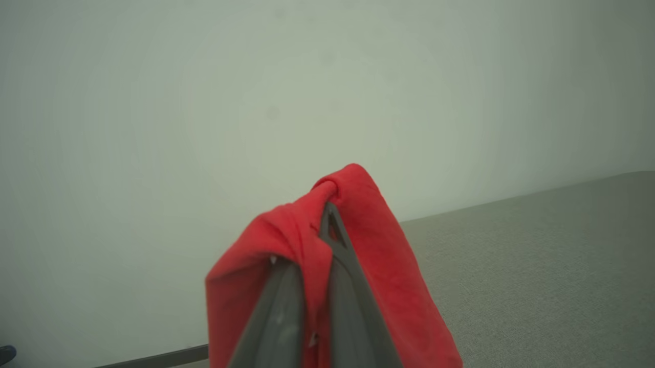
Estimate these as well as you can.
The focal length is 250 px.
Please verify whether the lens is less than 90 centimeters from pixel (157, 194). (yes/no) Yes
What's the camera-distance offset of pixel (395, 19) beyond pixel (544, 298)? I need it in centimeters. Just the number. 18.9
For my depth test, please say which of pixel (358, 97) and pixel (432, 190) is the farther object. pixel (432, 190)
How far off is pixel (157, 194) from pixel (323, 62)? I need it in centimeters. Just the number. 46.6
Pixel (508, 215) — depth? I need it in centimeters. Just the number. 53.9
